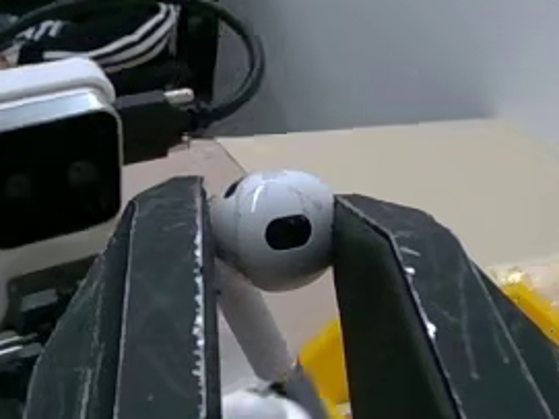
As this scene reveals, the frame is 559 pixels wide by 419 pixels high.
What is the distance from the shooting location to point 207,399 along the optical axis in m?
0.062

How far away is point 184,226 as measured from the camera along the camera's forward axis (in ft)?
0.274

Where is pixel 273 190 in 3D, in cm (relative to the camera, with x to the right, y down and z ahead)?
(-0.1, -0.2, 9.8)

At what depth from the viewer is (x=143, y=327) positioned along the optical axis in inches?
2.68

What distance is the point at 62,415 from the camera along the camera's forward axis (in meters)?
0.061

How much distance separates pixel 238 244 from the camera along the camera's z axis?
0.320 feet

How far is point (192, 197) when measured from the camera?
0.297ft

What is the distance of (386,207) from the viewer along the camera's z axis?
0.091m

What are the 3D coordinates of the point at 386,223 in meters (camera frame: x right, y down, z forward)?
(0.011, 0.001, 0.086)

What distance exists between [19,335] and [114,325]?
0.173 m

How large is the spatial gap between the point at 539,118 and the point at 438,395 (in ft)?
3.009

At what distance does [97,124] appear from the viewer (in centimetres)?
21.3

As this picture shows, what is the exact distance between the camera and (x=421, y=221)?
0.283ft

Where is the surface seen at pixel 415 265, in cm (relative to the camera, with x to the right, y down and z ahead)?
(1.3, 0.5, 7.8)
